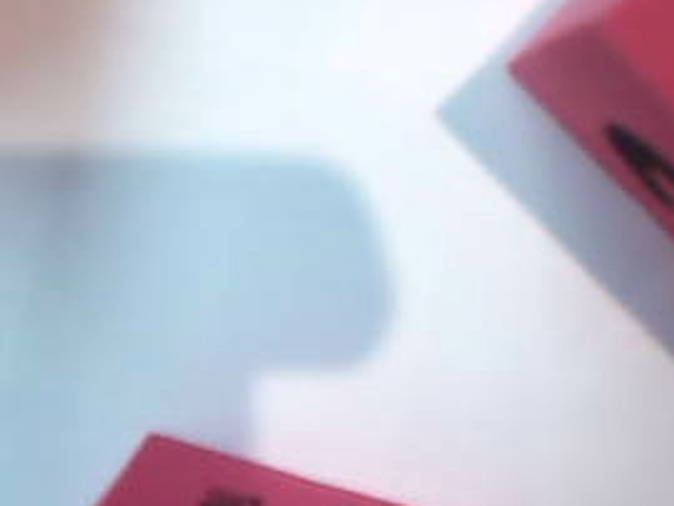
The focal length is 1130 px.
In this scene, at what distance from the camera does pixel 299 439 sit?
5.50 inches

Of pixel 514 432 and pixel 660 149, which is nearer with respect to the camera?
pixel 660 149

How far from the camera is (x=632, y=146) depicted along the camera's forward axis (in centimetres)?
11.0

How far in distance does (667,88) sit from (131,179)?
0.232 ft

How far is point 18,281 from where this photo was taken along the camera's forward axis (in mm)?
138

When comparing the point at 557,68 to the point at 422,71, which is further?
the point at 422,71

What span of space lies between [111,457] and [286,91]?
50 millimetres

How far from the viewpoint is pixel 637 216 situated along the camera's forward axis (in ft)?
0.448

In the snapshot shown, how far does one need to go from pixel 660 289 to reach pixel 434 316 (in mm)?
27

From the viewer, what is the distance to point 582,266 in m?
0.137

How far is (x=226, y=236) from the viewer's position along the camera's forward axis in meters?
0.137

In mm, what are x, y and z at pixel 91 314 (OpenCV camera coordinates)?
(-30, 8, 139)

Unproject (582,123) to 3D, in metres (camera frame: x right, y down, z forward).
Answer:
(0.026, -0.013, 0.122)

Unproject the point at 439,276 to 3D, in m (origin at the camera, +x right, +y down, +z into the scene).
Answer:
(0.012, 0.003, 0.138)

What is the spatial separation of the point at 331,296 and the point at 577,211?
31 mm

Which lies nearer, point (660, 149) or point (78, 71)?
point (660, 149)

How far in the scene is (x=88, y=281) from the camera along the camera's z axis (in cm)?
13.8

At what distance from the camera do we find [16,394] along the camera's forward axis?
140 mm

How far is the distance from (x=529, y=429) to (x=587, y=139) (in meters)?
0.036

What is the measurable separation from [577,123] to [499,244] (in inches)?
0.76

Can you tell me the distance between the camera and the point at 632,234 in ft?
0.449
